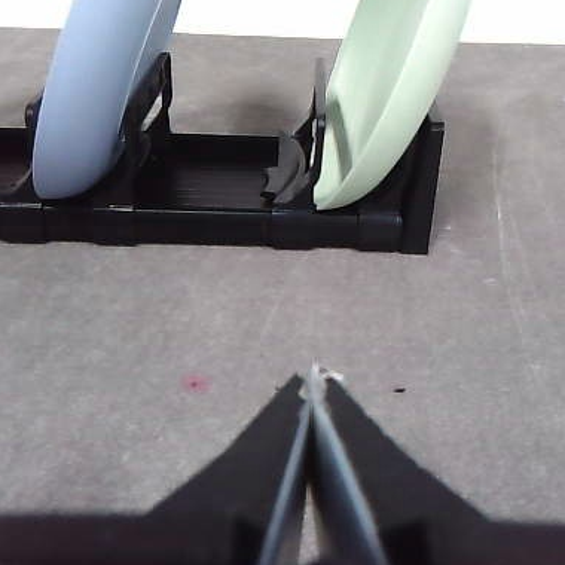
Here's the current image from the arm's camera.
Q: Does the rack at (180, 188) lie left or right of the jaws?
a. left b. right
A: a
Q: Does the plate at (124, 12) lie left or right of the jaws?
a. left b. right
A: a
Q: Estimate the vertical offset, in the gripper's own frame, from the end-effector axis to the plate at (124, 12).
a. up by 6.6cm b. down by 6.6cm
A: a
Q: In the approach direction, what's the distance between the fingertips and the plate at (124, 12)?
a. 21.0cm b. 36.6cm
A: a
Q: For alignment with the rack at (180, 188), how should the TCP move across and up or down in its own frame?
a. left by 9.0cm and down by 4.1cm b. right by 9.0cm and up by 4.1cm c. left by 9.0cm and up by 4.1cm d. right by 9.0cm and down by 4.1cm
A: a
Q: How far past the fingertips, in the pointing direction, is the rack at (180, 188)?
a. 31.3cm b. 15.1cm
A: a
